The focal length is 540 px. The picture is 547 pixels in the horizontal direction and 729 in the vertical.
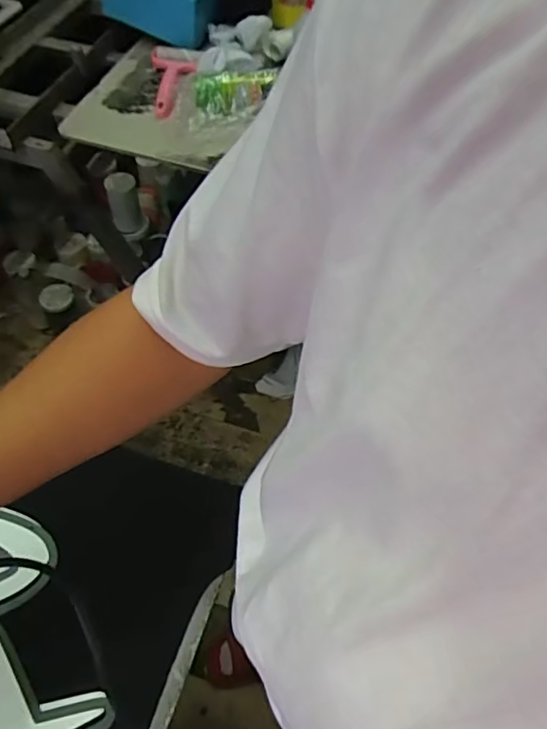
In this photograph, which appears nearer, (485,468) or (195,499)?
(485,468)

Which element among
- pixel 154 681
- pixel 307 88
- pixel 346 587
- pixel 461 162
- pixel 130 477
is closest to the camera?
pixel 461 162

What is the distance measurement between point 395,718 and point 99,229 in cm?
115.9

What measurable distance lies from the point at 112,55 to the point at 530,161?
3.885 feet

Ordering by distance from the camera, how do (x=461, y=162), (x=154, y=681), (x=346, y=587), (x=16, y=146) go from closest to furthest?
1. (x=461, y=162)
2. (x=346, y=587)
3. (x=154, y=681)
4. (x=16, y=146)

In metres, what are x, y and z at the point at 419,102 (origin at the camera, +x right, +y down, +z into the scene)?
(0.046, -0.083, 0.171)

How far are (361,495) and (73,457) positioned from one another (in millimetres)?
225

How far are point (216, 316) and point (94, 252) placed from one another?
1.53 metres

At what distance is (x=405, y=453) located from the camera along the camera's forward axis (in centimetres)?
19.5

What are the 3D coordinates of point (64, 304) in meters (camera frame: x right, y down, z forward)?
(-0.581, -0.168, 1.511)

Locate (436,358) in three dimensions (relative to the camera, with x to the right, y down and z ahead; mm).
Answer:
(53, -2, 177)

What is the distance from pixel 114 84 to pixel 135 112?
82 millimetres

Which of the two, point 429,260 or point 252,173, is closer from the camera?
point 429,260

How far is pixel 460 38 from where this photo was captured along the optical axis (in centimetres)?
15.9

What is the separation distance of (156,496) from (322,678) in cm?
36.0

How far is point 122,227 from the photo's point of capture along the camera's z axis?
69.00 inches

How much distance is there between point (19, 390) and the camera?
1.139 ft

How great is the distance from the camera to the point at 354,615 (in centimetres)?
24.5

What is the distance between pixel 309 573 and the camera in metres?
0.29

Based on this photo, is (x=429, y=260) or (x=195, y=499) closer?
(x=429, y=260)

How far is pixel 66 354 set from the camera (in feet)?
1.15

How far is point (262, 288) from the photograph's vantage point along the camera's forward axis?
0.908 feet

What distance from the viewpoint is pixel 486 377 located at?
166 millimetres
